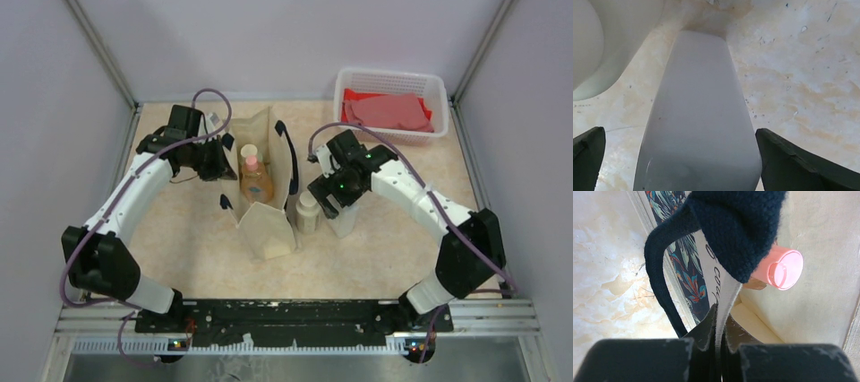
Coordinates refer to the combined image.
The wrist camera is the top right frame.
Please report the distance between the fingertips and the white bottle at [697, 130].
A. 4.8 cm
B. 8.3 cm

A. 4.8 cm

